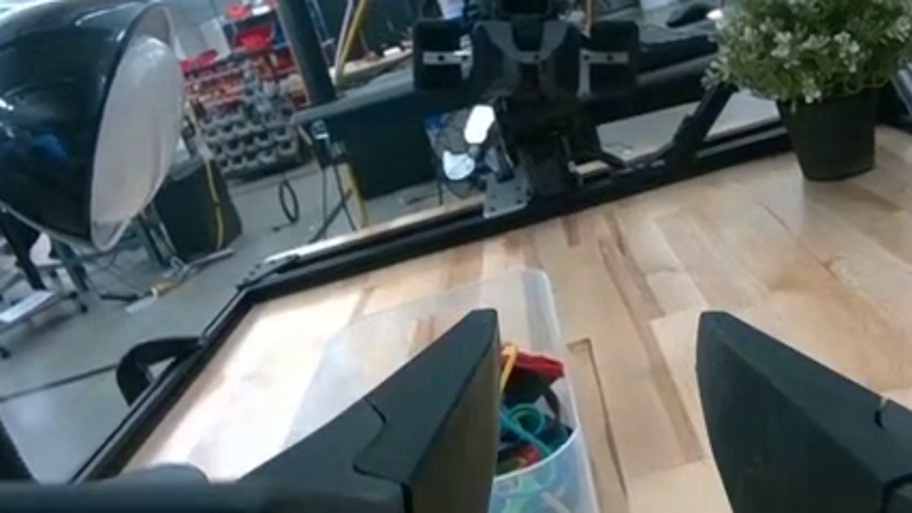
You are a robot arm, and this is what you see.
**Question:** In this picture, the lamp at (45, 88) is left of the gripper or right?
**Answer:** left

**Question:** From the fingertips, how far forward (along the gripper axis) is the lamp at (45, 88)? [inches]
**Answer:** 7.7 in

